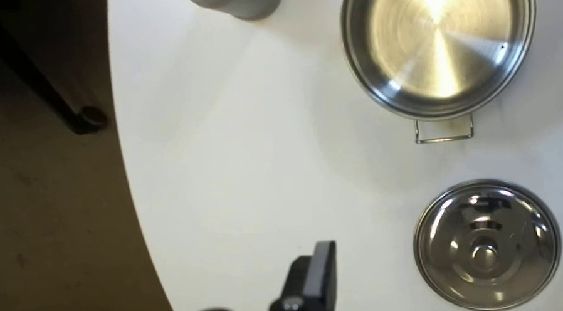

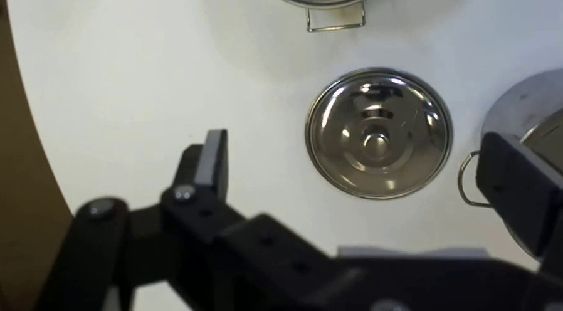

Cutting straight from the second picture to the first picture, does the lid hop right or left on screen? Right
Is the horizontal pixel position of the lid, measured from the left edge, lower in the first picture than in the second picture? No
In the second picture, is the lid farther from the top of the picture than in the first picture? No
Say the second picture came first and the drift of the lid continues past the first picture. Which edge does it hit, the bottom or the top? The bottom
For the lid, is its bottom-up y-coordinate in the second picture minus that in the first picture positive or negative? Positive
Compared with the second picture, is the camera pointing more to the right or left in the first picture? Left
